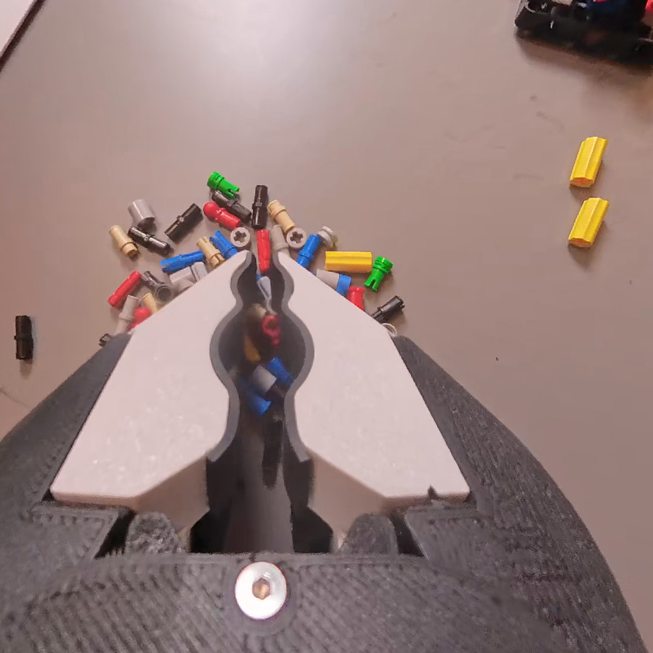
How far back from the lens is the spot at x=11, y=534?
0.055 meters.
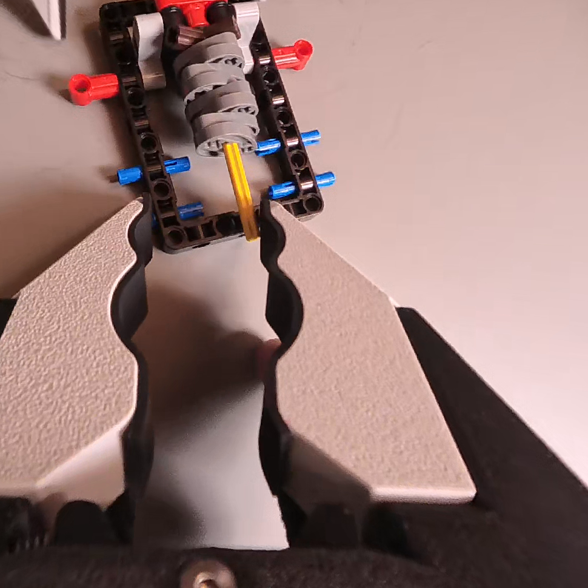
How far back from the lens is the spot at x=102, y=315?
0.086 meters.
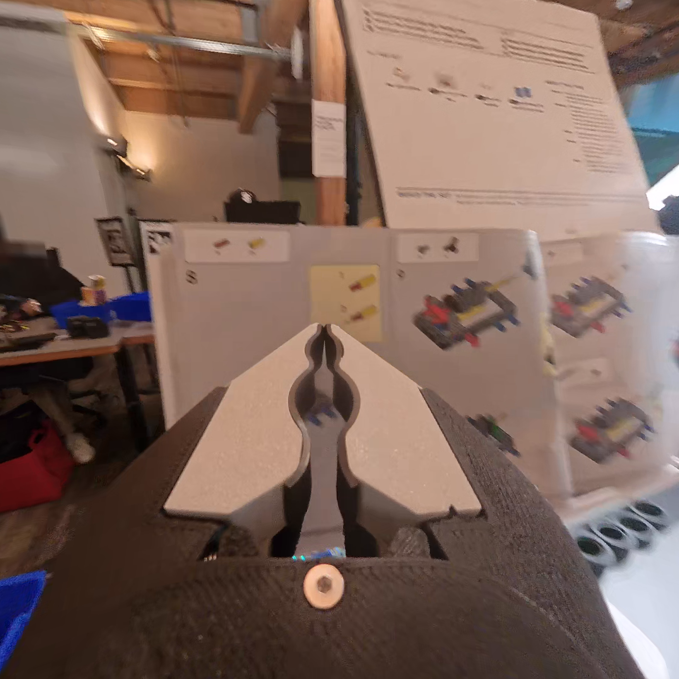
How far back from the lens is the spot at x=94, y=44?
3.929 meters.
